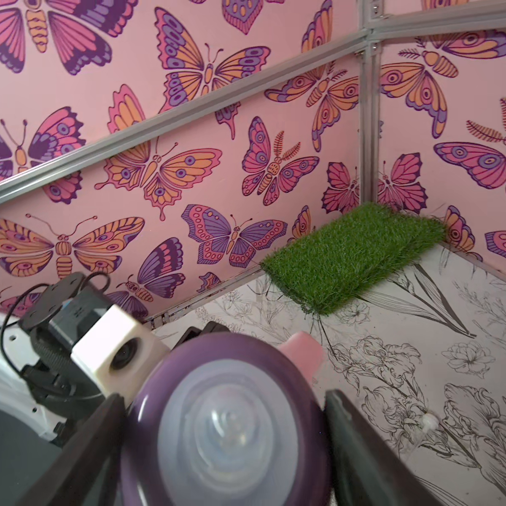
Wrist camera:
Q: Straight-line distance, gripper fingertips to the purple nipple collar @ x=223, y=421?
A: Looks like 1.0 cm.
